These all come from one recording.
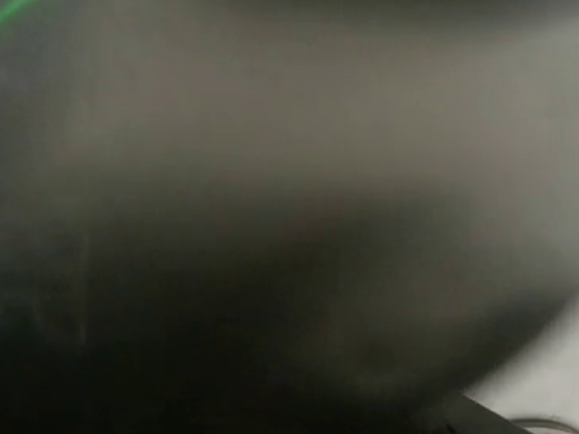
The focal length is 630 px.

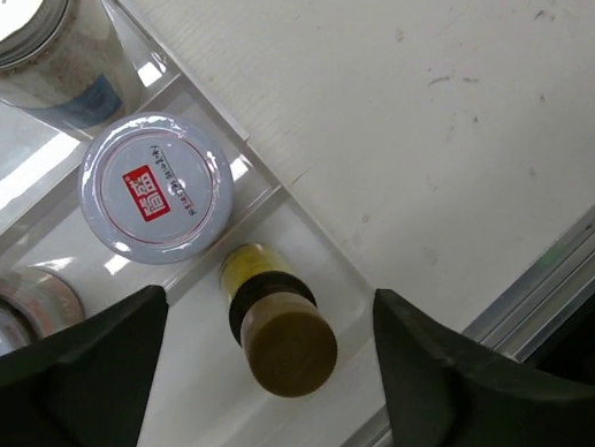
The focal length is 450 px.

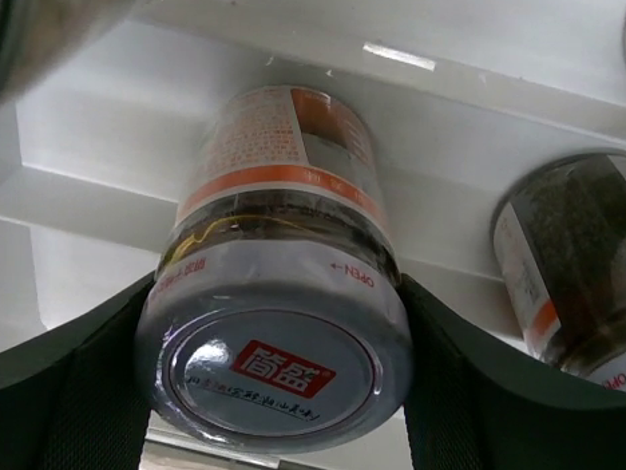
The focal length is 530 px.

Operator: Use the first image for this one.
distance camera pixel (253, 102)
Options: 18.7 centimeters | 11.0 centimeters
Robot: 18.7 centimeters
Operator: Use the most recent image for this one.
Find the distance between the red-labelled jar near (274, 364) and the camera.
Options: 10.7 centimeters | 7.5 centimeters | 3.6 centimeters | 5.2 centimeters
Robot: 10.7 centimeters
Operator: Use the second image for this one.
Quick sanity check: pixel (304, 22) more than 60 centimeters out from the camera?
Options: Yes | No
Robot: No
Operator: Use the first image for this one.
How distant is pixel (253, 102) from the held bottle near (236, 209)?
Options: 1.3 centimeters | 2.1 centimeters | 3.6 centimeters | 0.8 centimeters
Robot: 3.6 centimeters
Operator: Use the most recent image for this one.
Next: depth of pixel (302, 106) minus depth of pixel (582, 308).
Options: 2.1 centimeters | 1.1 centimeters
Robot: 2.1 centimeters
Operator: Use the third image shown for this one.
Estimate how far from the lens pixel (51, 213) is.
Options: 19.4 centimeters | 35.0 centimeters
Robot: 19.4 centimeters
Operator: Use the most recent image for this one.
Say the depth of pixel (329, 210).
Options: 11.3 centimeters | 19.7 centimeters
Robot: 11.3 centimeters
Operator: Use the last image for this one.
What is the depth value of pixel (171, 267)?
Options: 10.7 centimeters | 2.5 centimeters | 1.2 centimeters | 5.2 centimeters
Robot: 10.7 centimeters
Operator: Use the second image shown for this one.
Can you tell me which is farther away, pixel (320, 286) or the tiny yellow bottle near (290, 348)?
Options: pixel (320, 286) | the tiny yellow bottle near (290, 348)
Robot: pixel (320, 286)
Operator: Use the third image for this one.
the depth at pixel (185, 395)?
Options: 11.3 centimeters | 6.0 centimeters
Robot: 11.3 centimeters
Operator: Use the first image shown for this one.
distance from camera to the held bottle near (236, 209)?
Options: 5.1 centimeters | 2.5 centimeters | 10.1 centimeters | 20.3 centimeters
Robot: 20.3 centimeters
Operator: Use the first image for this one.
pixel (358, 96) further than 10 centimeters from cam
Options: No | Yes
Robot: Yes
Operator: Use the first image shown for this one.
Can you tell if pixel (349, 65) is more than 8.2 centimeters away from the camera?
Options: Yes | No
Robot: Yes
